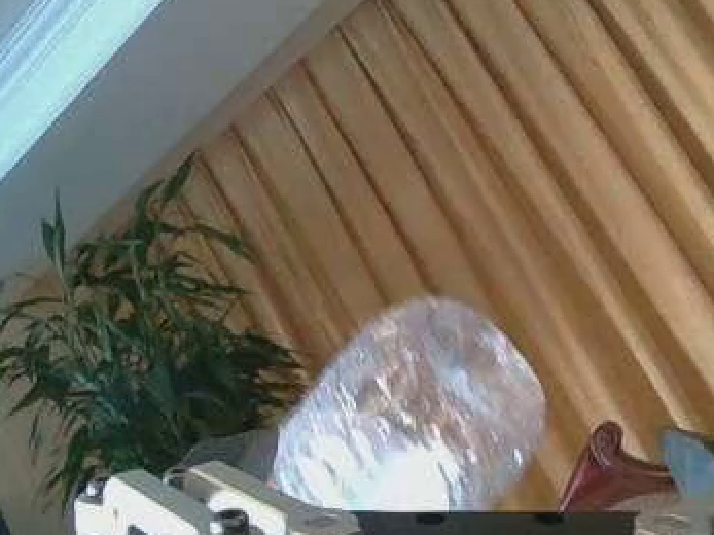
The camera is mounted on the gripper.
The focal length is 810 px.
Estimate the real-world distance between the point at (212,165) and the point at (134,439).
Close to 1.169 metres.
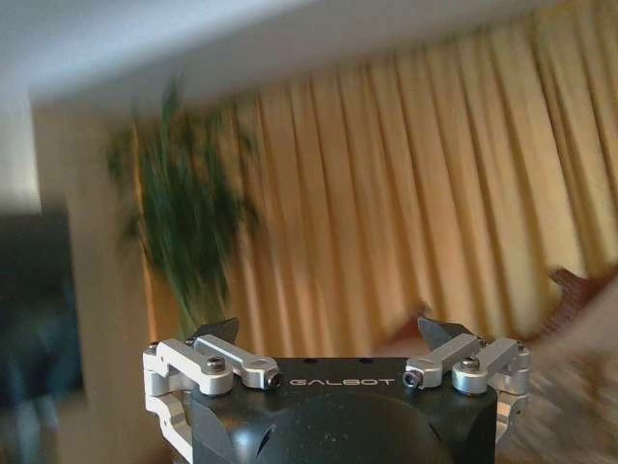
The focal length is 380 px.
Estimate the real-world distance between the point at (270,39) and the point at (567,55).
Close to 1.593 metres.
